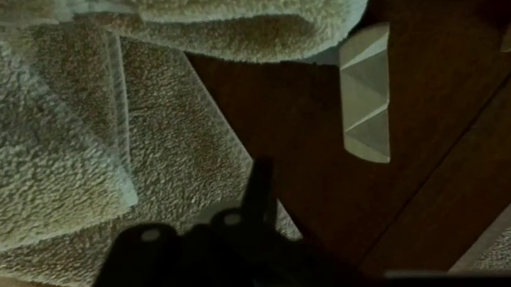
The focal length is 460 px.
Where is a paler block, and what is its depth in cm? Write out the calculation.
Location: (366, 98)
Opposite edges: (340, 93), (389, 92)
Apparent size = √((389 − 340)² + (93 − 92)²) = 49 px
Actual size ≈ 2.3 cm
Depth = focal length × actual size ÷ apparent size = 460 × 2.3 ÷ 49 = 21.6 cm
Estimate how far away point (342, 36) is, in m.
0.191
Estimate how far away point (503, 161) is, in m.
0.259
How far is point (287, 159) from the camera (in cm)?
26.7
